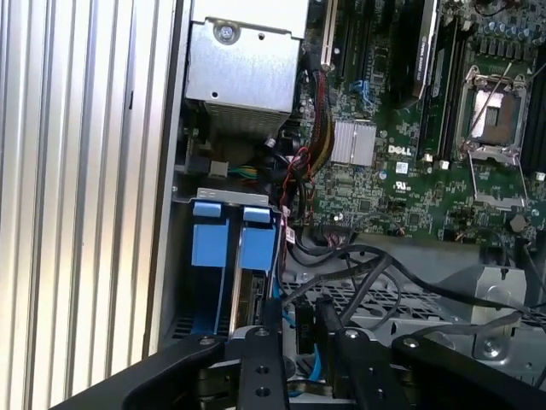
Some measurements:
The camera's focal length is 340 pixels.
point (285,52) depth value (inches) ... 7.8
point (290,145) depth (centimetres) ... 33.1
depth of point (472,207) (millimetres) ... 376
